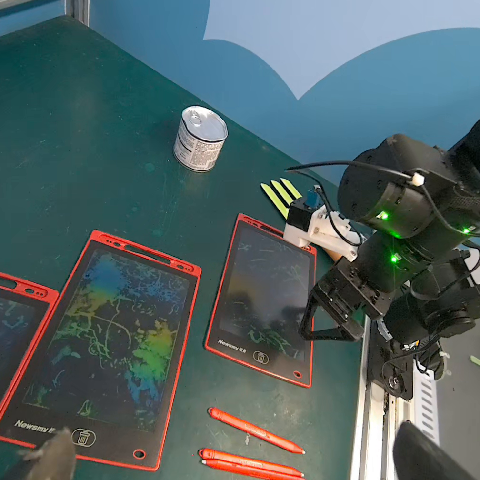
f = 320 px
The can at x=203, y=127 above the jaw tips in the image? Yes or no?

Yes

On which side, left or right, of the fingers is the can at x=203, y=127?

left

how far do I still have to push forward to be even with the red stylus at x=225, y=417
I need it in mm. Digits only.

164

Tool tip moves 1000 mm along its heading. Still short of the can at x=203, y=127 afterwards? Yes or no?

No

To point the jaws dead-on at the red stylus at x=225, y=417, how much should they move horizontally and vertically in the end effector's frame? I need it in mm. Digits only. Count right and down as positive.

[-9, 212]

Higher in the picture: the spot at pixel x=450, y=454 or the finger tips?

The finger tips

